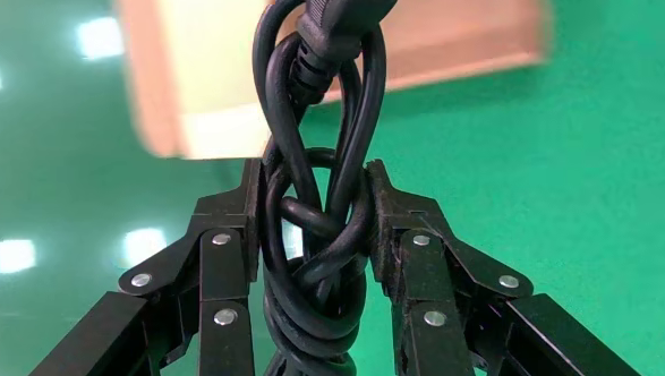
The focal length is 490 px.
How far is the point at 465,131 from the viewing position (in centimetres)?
38.3

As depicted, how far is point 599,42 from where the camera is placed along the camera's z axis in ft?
1.114

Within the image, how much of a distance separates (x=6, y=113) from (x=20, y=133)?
33mm

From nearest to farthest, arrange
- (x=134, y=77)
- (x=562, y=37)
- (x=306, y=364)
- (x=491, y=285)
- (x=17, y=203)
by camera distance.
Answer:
(x=491, y=285) < (x=306, y=364) < (x=562, y=37) < (x=134, y=77) < (x=17, y=203)

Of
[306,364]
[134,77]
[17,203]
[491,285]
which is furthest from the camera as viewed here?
[17,203]

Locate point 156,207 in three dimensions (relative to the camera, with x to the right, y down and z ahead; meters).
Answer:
(-0.188, 0.021, 0.512)

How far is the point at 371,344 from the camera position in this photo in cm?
44.4

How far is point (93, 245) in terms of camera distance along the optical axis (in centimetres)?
55.9

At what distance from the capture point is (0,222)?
0.616m

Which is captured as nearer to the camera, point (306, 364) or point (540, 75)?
point (306, 364)

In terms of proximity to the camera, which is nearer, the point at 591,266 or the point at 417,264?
the point at 417,264

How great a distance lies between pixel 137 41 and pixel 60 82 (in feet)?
0.468

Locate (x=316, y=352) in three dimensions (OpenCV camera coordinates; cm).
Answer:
(-0.5, 5.0, 15.0)

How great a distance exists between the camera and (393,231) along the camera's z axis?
0.129 metres

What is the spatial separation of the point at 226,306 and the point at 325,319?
0.055 m

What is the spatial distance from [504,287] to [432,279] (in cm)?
1.6

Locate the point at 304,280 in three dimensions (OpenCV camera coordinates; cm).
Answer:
(-0.9, 2.7, 14.7)

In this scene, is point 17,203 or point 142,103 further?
point 17,203

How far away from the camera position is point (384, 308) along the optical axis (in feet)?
1.416

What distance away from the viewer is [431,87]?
15.13 inches

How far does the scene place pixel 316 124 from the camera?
0.427 m

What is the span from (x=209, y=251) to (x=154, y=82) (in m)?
0.403

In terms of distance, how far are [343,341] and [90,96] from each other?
476 mm
